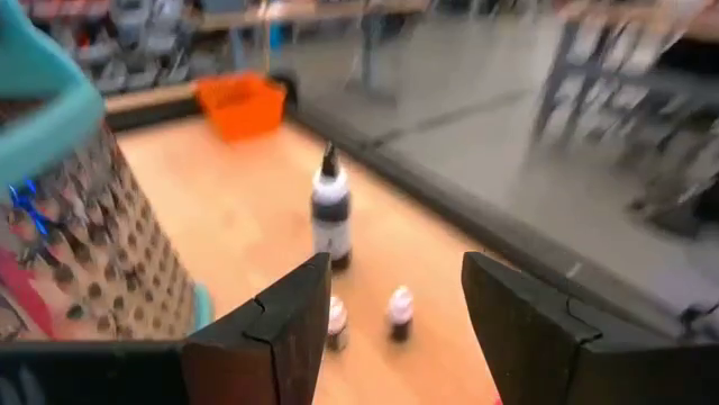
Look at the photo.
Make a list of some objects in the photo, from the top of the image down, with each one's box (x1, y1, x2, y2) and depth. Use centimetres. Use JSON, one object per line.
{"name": "orange plastic basket", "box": [195, 73, 285, 142], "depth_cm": 55.5}
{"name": "black and white bottle", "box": [311, 143, 352, 271], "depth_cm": 30.0}
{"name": "small bottle with white cap", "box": [389, 286, 413, 342], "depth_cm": 28.0}

